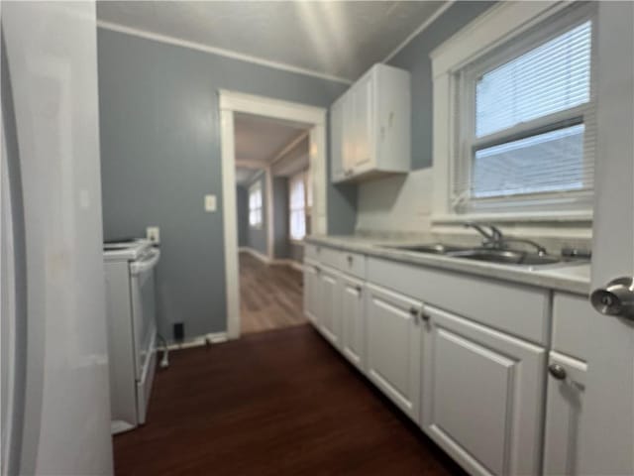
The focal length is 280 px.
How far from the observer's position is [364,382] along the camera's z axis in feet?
5.55

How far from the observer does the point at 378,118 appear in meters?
1.99

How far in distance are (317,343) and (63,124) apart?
211cm

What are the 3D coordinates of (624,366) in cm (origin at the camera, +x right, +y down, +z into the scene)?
(43, 18, 39)

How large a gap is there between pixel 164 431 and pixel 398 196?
2043 mm

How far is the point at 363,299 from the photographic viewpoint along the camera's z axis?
1.60 metres

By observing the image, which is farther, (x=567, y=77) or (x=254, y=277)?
(x=254, y=277)

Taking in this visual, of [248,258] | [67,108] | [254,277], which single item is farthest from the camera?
[248,258]

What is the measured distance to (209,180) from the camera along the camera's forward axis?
2.21 meters

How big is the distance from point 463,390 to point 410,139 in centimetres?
171

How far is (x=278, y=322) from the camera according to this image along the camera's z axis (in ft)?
8.89

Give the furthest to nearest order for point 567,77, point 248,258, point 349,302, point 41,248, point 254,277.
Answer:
point 248,258, point 254,277, point 349,302, point 567,77, point 41,248

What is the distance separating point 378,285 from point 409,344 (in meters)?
0.33

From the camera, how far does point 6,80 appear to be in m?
0.31

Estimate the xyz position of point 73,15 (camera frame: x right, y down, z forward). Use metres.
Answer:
(-0.45, -0.41, 0.51)

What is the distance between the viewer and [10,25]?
315 millimetres

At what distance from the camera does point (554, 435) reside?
73 centimetres

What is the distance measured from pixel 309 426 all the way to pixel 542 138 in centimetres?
177

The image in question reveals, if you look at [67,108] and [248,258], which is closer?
[67,108]

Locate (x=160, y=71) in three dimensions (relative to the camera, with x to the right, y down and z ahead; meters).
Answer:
(-1.13, -1.21, 2.04)

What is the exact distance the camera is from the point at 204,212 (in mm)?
2221

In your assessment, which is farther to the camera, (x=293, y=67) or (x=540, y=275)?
(x=293, y=67)

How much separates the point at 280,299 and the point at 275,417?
2084 millimetres
